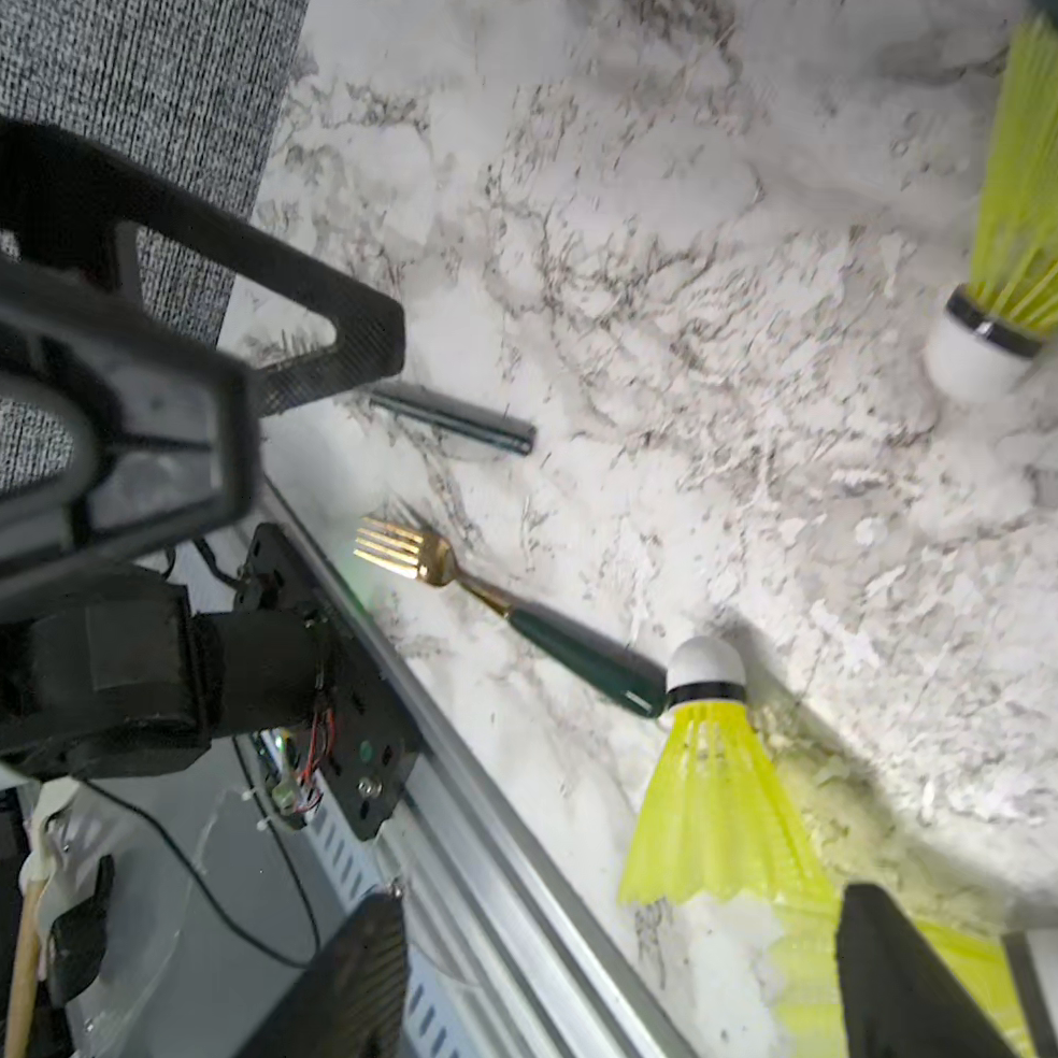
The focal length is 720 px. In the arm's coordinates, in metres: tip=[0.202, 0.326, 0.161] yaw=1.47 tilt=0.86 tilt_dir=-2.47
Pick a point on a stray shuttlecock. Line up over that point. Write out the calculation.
Stray shuttlecock: at (1046, 985)
Going straight down, the gripper lands at: (941, 766)
Gap right in the picture: about 0.027 m
Gap up in the picture: about -0.040 m
Picture right, in the arm's axes = (cos(yaw), sin(yaw)) = (cos(1.47), sin(1.47)) = (0.101, 0.995)
Picture up, in the arm's axes = (-sin(yaw), cos(yaw)) = (-0.995, 0.101)
Move = gap right * picture right + gap up * picture up = 0.027 * (0.101, 0.995) + (-0.040) * (-0.995, 0.101) = (0.043, 0.023) m
Target = tip + move = (0.202, 0.326) + (0.043, 0.023) = (0.245, 0.349) m
Length of the move = sqrt(0.043^2 + 0.023^2) = 0.049 m
Lined up to begin with (within 0.02 m)? 0.049 >= 0.02, so no
